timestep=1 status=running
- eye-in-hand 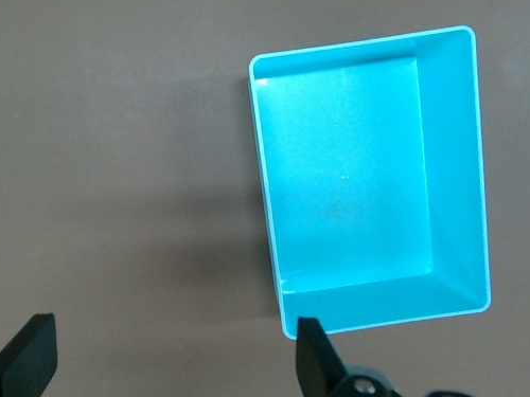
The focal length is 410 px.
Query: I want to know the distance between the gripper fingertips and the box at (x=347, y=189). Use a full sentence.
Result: From the end effector fingertips to the box at (x=347, y=189) it is 43.4 centimeters.
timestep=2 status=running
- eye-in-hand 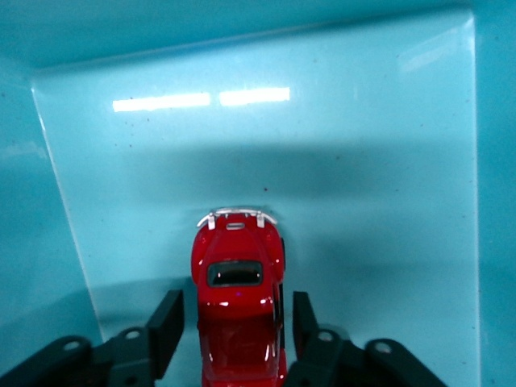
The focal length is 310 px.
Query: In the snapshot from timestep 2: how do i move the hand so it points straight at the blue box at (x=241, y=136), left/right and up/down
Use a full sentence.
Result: Lining the jaws up with the blue box at (x=241, y=136) requires a translation of 0.1 centimeters right and 8.9 centimeters up.
